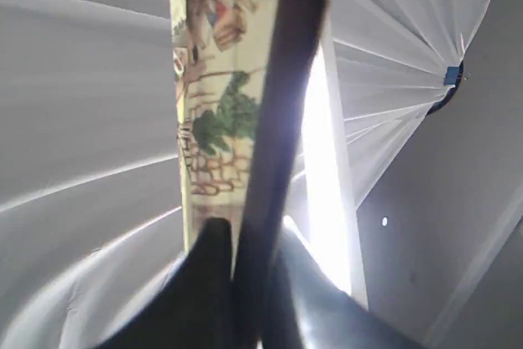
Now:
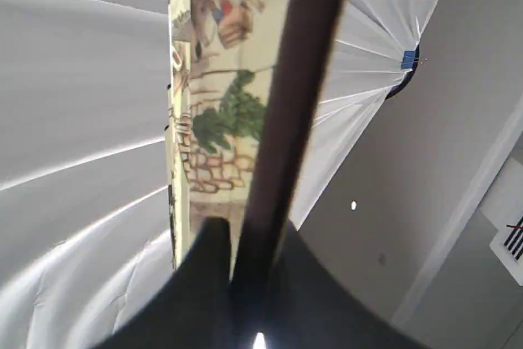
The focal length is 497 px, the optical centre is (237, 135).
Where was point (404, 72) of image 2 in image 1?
[447, 88]
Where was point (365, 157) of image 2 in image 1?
[398, 172]
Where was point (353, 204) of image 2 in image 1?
[384, 220]
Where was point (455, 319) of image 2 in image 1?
[490, 343]
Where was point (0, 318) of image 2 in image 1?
[35, 323]
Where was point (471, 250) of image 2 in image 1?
[508, 272]
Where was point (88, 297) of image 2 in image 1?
[120, 305]
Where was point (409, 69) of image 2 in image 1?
[453, 86]
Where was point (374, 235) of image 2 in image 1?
[405, 252]
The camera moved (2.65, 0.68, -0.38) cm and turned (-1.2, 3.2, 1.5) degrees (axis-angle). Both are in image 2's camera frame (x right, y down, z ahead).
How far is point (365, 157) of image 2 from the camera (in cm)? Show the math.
In image 1: (398, 172)
Lens distortion: small
Without the rotation = (398, 172) rotated by (1.2, -3.2, -1.5) degrees = (368, 157)
Parallax in x = 368 − 365 = 3 px, too small to triangulate
Depth by eye ≈ 425.7 cm
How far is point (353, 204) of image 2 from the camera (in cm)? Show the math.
In image 1: (384, 220)
Lens distortion: small
Without the rotation = (384, 220) rotated by (1.2, -3.2, -1.5) degrees = (356, 205)
Parallax in x = 356 − 353 = 3 px, too small to triangulate
Depth by eye ≈ 441.8 cm
